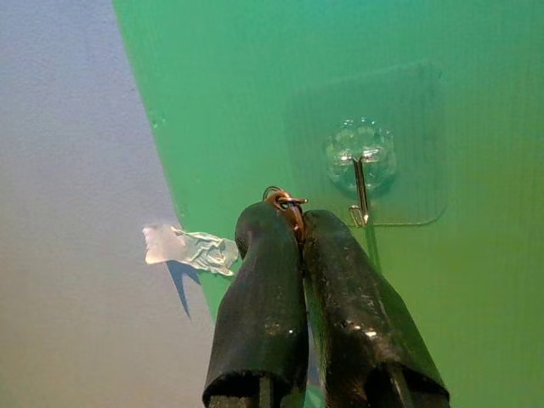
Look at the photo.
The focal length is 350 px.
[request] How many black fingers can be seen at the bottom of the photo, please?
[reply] There are two black fingers.
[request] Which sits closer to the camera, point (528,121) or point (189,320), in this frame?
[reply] Point (528,121)
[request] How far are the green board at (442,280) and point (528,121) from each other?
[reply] 64 mm
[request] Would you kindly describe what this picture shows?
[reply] Two black gripper fingers hold a small coppery metal item near a clear adhesive hook on a green panel, with a pale surface and a crumpled whitish strip to the left.
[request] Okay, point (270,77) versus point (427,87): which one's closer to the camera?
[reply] Point (427,87)
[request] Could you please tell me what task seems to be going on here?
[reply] The gripper seems to be hanging a small ring-like metal item on a hook, or taking it off.
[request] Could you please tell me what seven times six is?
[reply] Forty-two
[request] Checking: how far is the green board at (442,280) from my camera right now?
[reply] 134 mm
